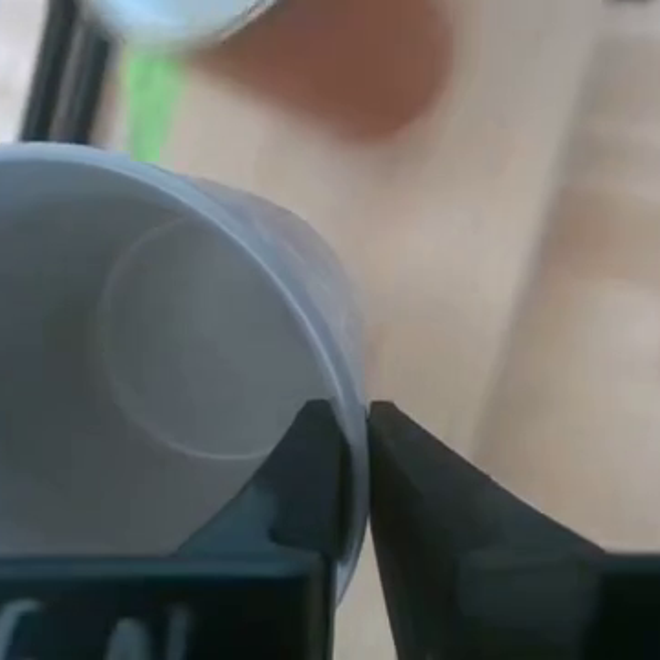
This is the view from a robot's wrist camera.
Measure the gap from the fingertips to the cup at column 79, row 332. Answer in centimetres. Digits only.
9.0
